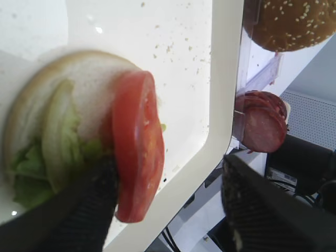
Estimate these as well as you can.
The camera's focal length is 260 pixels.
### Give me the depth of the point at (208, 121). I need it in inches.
Around 11.1 inches.

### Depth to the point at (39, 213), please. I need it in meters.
I'd say 0.071 meters.

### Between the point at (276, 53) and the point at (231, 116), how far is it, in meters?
0.178 meters

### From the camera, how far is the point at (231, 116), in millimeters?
It's 267 millimeters away.

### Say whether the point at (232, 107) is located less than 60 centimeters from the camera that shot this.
yes

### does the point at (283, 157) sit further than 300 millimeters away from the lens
yes

